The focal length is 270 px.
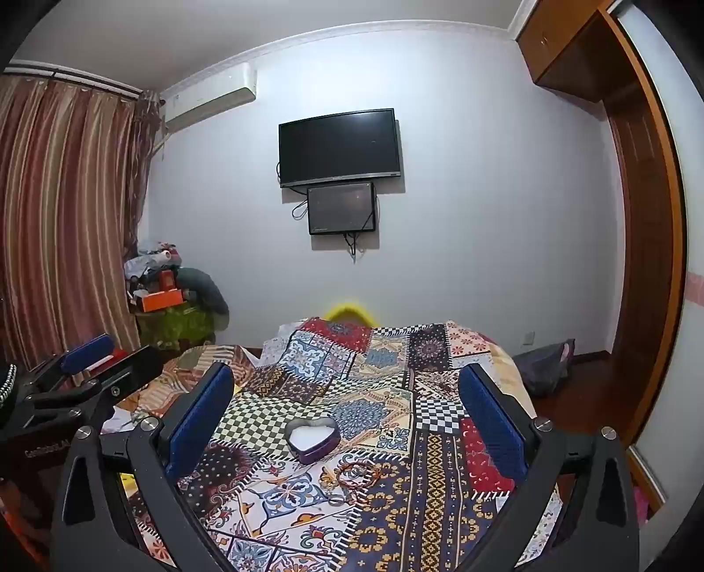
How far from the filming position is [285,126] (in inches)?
57.71

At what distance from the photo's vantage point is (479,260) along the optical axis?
1479mm

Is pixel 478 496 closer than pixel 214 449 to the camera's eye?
Yes

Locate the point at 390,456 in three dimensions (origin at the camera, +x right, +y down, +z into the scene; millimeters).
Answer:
(75, 261, 368)

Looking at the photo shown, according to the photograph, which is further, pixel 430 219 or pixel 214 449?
pixel 430 219

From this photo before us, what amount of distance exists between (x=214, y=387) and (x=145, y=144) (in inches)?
101.58

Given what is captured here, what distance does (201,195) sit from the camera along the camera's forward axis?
1750 millimetres

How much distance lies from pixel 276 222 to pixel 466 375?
171.0 cm

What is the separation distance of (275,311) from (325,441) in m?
1.46

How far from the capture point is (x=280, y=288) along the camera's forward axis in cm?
176.8

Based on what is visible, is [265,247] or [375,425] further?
[265,247]

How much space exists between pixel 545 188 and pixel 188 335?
2519 mm

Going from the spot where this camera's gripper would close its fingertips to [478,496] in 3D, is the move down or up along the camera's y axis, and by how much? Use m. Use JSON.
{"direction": "down", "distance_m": 0.237}

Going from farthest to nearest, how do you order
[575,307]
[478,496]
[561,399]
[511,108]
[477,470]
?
[575,307] → [511,108] → [561,399] → [477,470] → [478,496]

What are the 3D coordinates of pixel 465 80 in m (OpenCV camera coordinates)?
(0.795, -1.367, 1.233)

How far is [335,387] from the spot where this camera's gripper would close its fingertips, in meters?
0.62

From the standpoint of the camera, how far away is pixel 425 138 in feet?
4.57

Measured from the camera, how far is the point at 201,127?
1.65 meters

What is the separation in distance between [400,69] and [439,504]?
6.636 ft

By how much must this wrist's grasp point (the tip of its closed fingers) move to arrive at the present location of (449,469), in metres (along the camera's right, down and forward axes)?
(0.160, 0.234, 0.195)

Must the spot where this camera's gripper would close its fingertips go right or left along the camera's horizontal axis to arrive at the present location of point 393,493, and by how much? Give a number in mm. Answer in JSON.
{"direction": "right", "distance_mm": 65}

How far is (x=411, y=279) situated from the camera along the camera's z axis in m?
1.59

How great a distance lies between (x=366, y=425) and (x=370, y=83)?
5.987 ft

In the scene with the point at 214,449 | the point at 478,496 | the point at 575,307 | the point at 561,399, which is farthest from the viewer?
the point at 575,307

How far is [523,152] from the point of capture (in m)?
1.27

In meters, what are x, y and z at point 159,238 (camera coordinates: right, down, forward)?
(-1.564, -0.444, 1.902)

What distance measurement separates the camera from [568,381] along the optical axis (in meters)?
1.22
